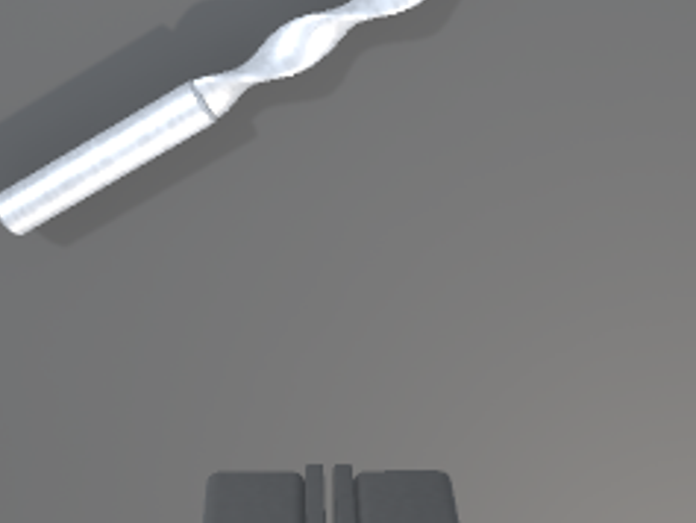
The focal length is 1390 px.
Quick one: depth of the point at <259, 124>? About 19.0 cm
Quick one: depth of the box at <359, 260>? About 20.0 cm
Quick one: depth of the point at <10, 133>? About 18.9 cm
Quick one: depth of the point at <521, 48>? About 18.7 cm
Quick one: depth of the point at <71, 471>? About 21.3 cm
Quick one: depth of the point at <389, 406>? About 21.0 cm
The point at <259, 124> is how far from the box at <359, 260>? About 2.5 cm
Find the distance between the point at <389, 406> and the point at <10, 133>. About 6.9 cm
